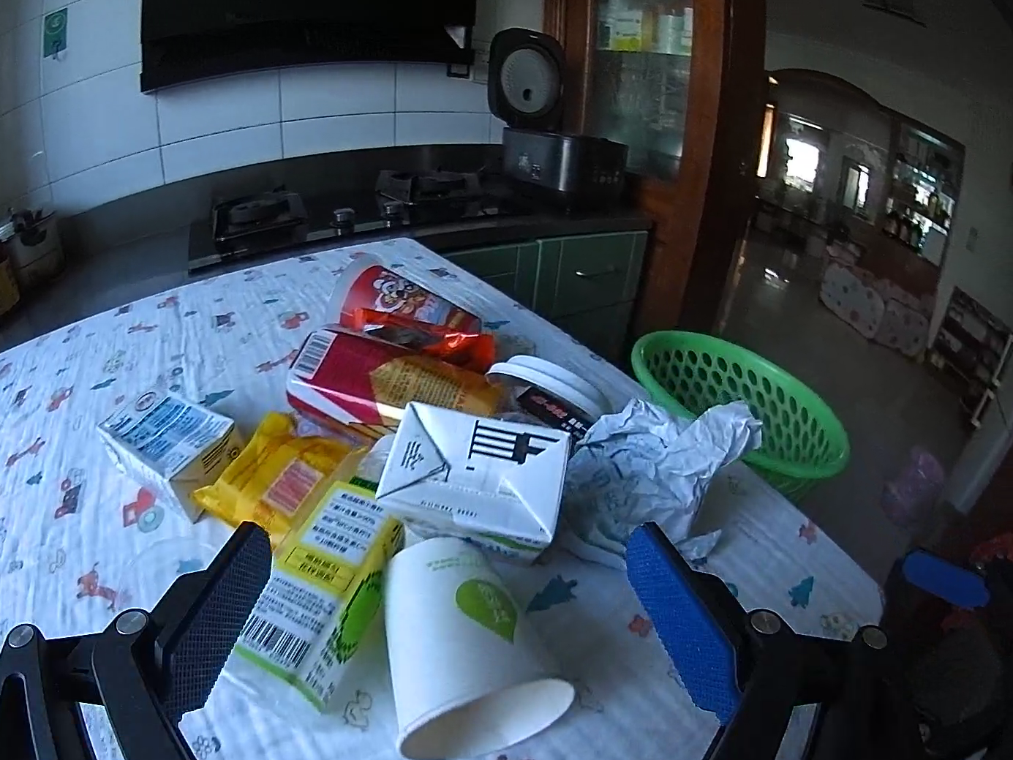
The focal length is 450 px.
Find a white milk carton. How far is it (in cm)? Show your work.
Pixel: (483, 481)
Endpoints: (385, 467), (560, 500)
Span in the image = sqrt((560 - 385)**2 + (500 - 467)**2) = 178 px
Real span ~ 6.4 cm
Distance from the camera = focal length * real span / span in the image = 450 * 6.4 / 178 = 16.2 cm
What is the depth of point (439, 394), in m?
0.263
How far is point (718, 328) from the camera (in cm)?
227.5
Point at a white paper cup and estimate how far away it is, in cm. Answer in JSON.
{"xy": [475, 679], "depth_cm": 12.5}
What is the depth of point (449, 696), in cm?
12.1
